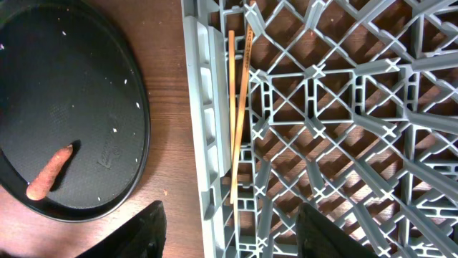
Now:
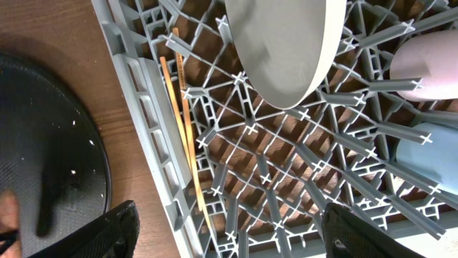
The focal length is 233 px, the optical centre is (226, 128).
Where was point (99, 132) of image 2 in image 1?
[148, 96]
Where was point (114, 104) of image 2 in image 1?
[169, 71]
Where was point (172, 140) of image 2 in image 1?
[221, 123]
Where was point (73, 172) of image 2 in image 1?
[114, 130]
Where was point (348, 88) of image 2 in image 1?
[444, 111]
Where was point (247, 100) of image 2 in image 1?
[313, 98]
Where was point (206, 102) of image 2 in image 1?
[266, 90]
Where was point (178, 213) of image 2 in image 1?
[211, 201]
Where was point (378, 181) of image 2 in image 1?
[448, 229]
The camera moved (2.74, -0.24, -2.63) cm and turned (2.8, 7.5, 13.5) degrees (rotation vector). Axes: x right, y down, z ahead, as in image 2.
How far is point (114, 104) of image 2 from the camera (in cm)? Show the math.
Same point in image 1: (169, 71)
Lens distortion: small
With the camera's turn undone = (169, 71) rotated by (-2.8, -7.5, -13.5) degrees = (125, 100)
Parallax in x = 125 − 114 = 11 px
Pixels from centre = 125 − 226 = -101 px
Depth = (focal length × move right − pixels from centre × move ahead) / parallax = (233 × 2.74 − (-101) × (-2.63)) / 11 = (638.42 − 265.63) / 11 = 372.79 / 11 = 33.9 cm
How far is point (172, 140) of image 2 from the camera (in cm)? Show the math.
Same point in image 1: (221, 123)
Lens distortion: small
With the camera's turn undone = (221, 123) rotated by (-2.8, -7.5, -13.5) degrees = (191, 139)
Parallax in x = 191 − 172 = 19 px
Pixels from centre = 191 − 226 = -35 px
Depth = (focal length × move right − pixels from centre × move ahead) / parallax = (233 × 2.74 − (-35) × (-2.63)) / 19 = (638.42 − 92.05) / 19 = 546.37 / 19 = 28.8 cm
